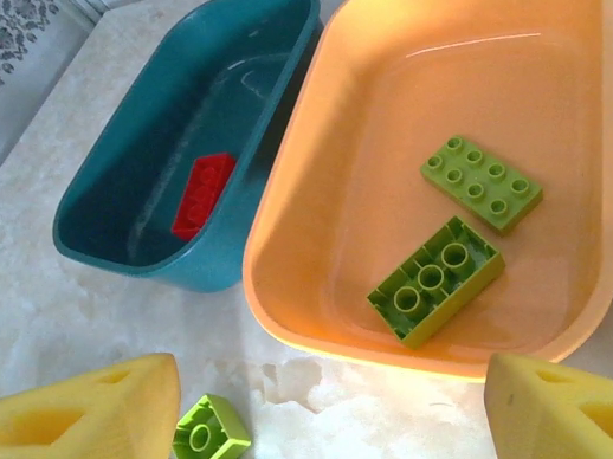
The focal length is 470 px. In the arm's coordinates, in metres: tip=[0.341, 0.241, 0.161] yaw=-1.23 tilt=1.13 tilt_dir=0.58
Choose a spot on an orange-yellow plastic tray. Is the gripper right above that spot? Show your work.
Orange-yellow plastic tray: pixel (307, 208)
Spot straight below the gripper: (486, 457)
Gap right in the picture ≈ -0.070 m
Gap up in the picture ≈ 0.130 m
Picture right, in the arm's axes = (cos(yaw), sin(yaw)) = (cos(-1.23), sin(-1.23)) = (0.334, -0.942)
Picture up, in the arm's axes = (-sin(yaw), cos(yaw)) = (0.942, 0.334)
Move = gap right × picture right + gap up × picture up = -0.070 × (0.334, -0.942) + 0.130 × (0.942, 0.334) = (0.099, 0.109) m
New position = tip + move = (0.341, 0.241) + (0.099, 0.109) = (0.440, 0.350) m
Length of the move = √(0.099² + 0.109²) = 0.147 m
Lined up (within 0.02 m)? 0.147 ≥ 0.02, so no
